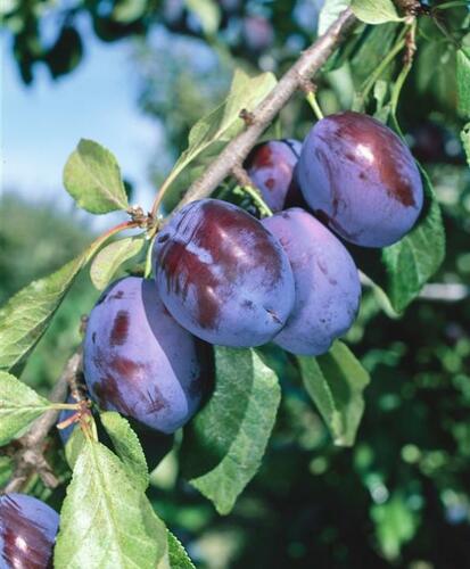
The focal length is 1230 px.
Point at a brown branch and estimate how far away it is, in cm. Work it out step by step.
Position in the image: (198, 190)
Edges: (3, 491), (348, 9)
Apparent size = sqrt((348 - 3)^2 + (491 - 9)^2) = 593 px
Real size: about 20.8 cm
Depth = focal length * real size / apparent size = 1230 * 20.8 / 593 = 43.1 cm
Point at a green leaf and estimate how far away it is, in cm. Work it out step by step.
Position in the image: (231, 427)
Edges: (212, 501), (253, 351)
Apparent size = sqrt((253 - 212)^2 + (501 - 351)^2) = 156 px
Real size: about 5.5 cm
Depth = focal length * real size / apparent size = 1230 * 5.5 / 156 = 43.4 cm
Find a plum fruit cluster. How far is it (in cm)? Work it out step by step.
Position in the image: (253, 269)
Edges: (93, 398), (403, 146)
Apparent size = sqrt((403 - 93)^2 + (398 - 146)^2) = 400 px
Real size: about 13.0 cm
Depth = focal length * real size / apparent size = 1230 * 13.0 / 400 = 40.0 cm
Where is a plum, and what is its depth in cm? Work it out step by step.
Position in the image: (142, 357)
Edges: (108, 287), (178, 427)
Apparent size = sqrt((178 - 108)^2 + (427 - 287)^2) = 157 px
Real size: about 5.0 cm
Depth = focal length * real size / apparent size = 1230 * 5.0 / 157 = 39.2 cm
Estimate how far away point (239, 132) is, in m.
0.44
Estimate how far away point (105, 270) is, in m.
0.41
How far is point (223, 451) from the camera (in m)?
0.44
